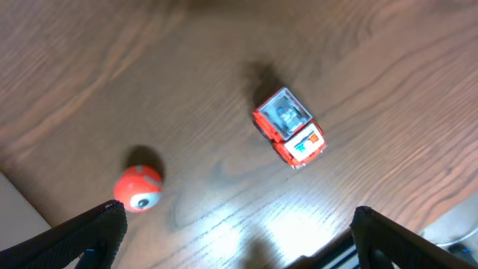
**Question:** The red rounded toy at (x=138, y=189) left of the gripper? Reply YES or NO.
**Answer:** YES

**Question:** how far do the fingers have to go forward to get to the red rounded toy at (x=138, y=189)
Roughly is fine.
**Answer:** 0.16 metres

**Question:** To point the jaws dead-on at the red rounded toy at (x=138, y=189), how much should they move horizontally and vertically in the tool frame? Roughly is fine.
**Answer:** 0.12 metres to the left / 0.11 metres down

